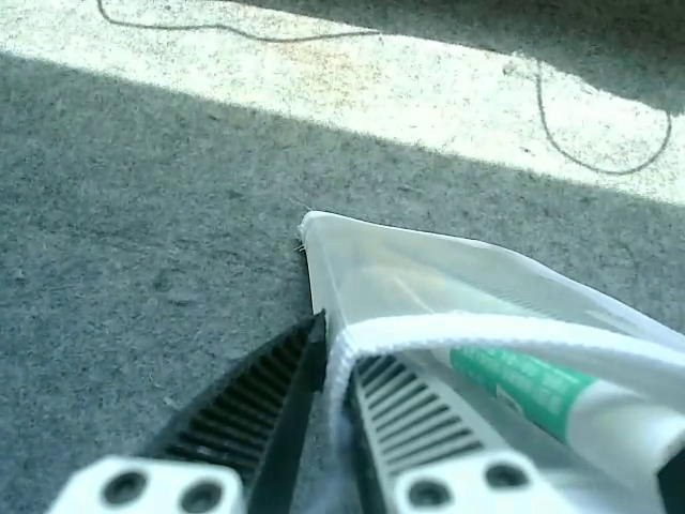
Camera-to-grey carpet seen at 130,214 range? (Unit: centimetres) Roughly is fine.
31 centimeters
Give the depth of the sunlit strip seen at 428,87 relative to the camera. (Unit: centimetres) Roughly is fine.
34 centimeters
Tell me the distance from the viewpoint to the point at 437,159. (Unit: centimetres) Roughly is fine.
33 centimeters
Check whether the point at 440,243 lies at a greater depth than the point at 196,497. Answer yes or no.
Yes
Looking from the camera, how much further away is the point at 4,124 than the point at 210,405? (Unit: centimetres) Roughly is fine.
22 centimeters
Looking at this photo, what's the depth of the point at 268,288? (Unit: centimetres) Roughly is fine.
30 centimeters
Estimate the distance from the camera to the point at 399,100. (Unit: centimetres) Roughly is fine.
34 centimeters
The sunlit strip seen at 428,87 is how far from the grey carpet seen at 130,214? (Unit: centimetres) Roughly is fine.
22 centimeters
